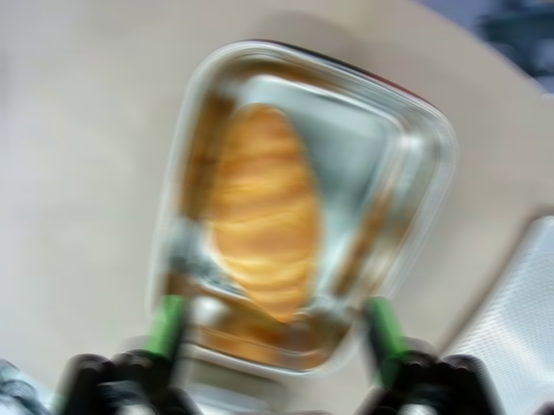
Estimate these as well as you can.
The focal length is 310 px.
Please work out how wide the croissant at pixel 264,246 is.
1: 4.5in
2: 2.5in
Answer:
2
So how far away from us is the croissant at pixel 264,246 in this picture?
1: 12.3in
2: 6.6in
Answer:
2
